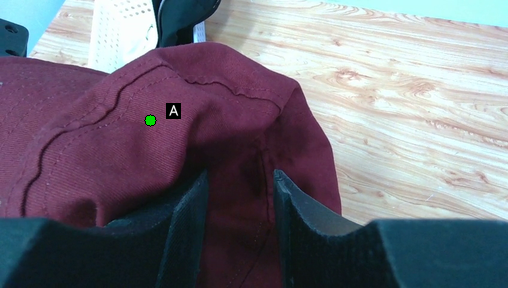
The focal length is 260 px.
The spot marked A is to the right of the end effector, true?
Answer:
No
